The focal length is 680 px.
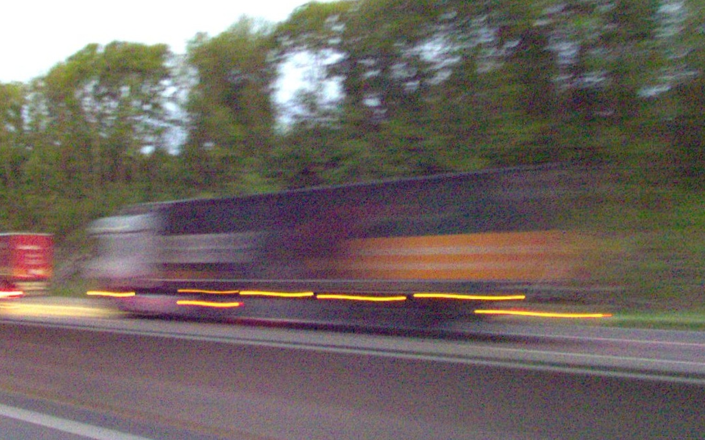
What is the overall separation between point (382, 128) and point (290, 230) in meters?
57.4

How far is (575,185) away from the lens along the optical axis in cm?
1581

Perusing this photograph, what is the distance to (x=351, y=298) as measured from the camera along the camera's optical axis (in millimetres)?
19107

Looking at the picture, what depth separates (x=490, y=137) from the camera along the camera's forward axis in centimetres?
6495

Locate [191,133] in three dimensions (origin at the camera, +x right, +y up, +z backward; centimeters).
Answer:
(-1758, 926, -7343)

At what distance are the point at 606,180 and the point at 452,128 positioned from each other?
1933 inches

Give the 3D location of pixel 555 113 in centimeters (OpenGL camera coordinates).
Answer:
(1646, 843, -6055)

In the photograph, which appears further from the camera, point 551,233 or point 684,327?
point 684,327

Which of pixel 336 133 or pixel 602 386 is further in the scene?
pixel 336 133

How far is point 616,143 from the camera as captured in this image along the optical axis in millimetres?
55394

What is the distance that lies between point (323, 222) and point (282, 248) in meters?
1.55

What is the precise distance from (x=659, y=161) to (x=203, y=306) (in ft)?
136

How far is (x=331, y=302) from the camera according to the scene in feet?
62.5

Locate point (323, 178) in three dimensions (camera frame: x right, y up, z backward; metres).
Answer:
(-2.91, 3.67, -64.27)

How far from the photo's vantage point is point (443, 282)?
56.7 feet

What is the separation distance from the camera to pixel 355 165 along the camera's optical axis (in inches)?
2424

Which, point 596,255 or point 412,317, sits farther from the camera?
point 412,317

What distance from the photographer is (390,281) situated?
59.2 feet

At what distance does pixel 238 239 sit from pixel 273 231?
1.42 meters

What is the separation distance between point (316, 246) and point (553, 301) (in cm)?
642

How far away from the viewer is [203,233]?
70.9 feet

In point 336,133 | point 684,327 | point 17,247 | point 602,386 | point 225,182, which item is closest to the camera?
point 602,386

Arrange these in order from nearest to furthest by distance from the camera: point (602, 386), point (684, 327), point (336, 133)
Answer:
point (602, 386) < point (684, 327) < point (336, 133)
